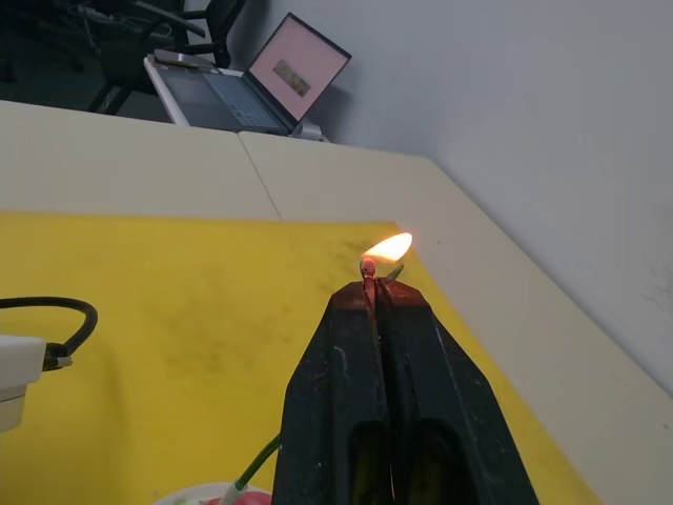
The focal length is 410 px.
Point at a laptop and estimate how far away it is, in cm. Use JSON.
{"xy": [267, 100], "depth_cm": 102.4}
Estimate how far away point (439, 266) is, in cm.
50.4
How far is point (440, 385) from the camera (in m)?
0.063
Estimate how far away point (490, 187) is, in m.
0.691
